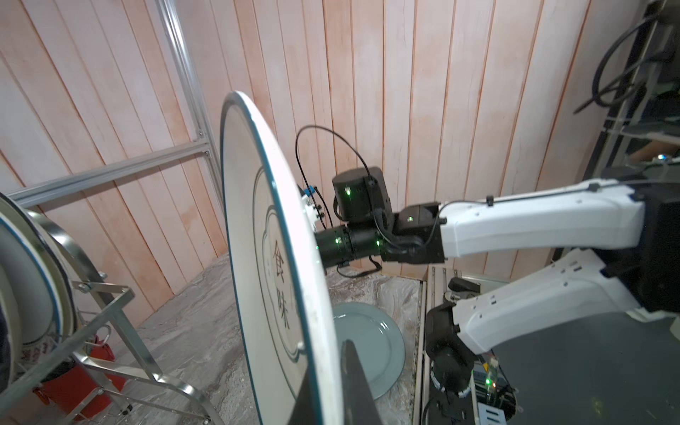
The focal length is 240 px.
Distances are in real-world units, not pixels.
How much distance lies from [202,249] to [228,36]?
63.0cm

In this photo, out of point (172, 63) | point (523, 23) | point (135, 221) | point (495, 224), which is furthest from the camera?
point (172, 63)

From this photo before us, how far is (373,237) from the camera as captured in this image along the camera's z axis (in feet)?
1.145

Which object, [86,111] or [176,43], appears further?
[176,43]

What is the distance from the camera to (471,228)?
0.974ft

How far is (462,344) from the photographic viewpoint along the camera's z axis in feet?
1.243

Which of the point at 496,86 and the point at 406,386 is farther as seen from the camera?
the point at 496,86

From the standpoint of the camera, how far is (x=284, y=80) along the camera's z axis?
661 millimetres

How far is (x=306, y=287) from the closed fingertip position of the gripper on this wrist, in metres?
0.047

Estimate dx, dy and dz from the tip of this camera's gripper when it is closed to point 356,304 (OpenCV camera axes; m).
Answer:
(0.061, 0.154, 0.517)

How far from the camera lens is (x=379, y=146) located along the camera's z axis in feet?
2.115

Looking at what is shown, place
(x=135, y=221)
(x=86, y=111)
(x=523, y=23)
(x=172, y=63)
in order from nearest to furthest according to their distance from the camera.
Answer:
1. (x=523, y=23)
2. (x=86, y=111)
3. (x=135, y=221)
4. (x=172, y=63)

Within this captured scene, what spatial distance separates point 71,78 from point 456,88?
0.848 meters

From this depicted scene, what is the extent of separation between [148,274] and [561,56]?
1.093 meters

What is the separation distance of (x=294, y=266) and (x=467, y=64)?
0.622m

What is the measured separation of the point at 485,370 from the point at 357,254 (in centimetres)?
36.1

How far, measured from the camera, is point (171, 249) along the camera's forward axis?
2.468 ft

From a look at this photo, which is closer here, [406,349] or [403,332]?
[406,349]

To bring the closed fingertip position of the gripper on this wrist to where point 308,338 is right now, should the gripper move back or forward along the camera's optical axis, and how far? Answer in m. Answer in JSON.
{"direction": "back", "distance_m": 0.034}

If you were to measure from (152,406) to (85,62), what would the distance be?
707 millimetres

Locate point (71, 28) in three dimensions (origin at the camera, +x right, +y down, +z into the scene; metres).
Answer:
(-0.562, -0.387, 0.513)

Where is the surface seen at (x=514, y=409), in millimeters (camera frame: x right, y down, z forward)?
(312, 305, 407)

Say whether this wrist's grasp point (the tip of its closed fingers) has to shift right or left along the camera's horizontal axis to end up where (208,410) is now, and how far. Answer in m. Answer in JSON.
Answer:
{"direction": "left", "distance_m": 0.190}

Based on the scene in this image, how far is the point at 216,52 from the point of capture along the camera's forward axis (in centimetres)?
68.4

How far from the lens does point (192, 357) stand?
0.553 m

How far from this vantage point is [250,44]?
2.122 ft

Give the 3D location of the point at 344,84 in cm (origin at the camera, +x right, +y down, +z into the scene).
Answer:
(3.0, -32.4, 61.2)
